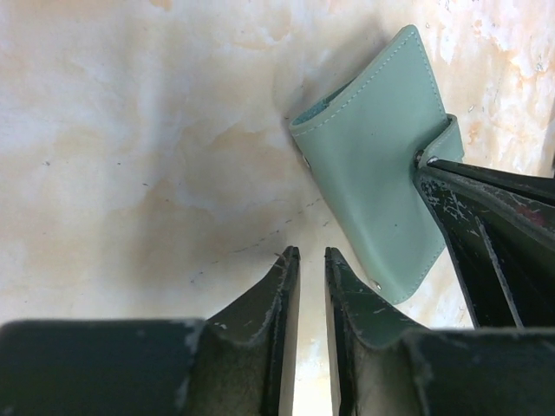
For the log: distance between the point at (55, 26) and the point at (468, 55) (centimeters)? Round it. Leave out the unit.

19

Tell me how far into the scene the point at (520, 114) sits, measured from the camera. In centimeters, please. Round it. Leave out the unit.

24

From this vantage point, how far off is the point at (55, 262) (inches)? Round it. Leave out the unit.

4

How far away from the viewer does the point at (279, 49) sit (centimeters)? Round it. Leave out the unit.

14

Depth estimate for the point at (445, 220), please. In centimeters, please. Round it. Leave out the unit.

15

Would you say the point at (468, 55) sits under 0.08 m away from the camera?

No.

